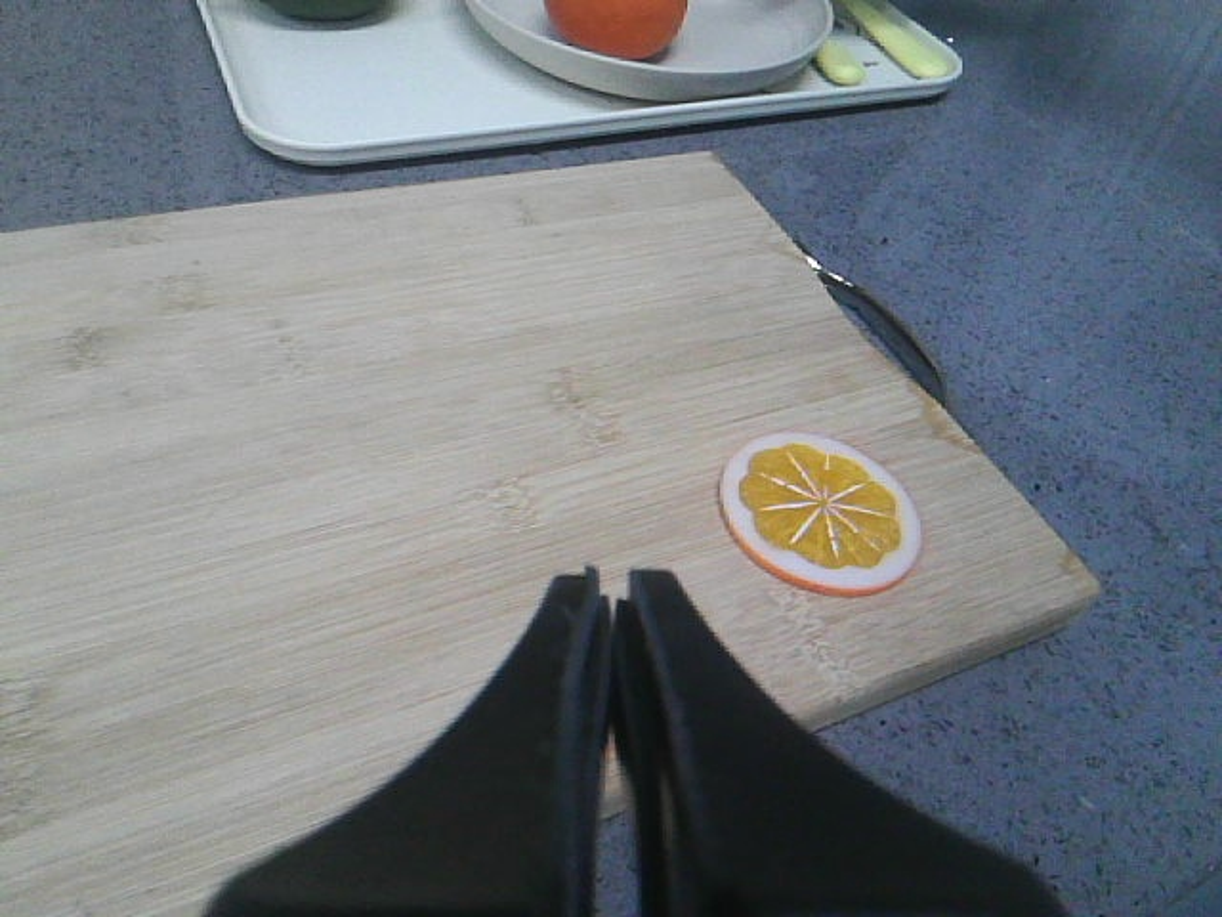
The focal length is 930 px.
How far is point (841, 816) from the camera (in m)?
0.067
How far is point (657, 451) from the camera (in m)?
0.283
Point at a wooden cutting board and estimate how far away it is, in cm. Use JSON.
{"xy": [316, 434], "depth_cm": 26.9}
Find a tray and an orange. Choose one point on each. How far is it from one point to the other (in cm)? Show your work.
Tray: at (401, 85), depth ≈ 43.6 cm
Orange: at (812, 507), depth ≈ 26.9 cm
Gap across the image ≈ 23.7 cm
Depth gap = 43.6 - 26.9 = 16.7 cm
Straight-line distance = √(gap across the image² + depth gap²) = √(23.7² + 16.7²) = 29.0 cm
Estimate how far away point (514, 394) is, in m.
0.291
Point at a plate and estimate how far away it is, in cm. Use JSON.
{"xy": [736, 46], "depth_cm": 51.8}
